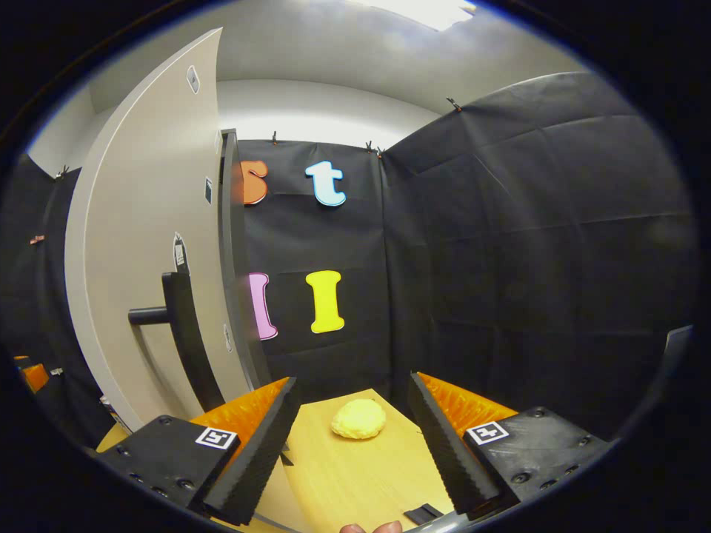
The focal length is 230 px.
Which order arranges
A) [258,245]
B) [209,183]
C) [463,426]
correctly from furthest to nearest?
[258,245], [209,183], [463,426]

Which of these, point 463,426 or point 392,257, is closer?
point 463,426

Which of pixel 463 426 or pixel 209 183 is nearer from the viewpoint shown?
pixel 463 426

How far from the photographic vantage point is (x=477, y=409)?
0.249ft

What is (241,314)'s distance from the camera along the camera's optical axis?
1.077ft

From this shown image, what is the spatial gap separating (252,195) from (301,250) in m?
0.31

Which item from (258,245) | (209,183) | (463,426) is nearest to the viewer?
(463,426)

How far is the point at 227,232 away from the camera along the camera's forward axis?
1.043 ft

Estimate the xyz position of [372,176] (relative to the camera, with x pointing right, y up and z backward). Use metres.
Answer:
(0.078, 0.443, -0.894)

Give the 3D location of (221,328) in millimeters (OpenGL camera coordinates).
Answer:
(-193, -97, -267)

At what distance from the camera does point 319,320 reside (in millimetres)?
836

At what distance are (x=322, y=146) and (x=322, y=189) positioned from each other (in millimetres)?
237

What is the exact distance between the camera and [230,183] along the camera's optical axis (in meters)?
0.32

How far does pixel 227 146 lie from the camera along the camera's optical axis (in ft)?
0.96

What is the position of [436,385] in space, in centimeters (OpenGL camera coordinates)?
(5.1, -8.1, -11.2)

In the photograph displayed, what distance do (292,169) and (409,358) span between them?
38.66 inches

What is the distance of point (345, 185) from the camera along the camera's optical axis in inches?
33.67

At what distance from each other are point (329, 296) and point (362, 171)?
607mm

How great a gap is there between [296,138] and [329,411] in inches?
46.04

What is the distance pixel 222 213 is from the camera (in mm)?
312

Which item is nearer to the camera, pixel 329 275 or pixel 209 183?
pixel 209 183

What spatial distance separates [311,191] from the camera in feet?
2.65

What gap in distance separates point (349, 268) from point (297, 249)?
0.22 metres
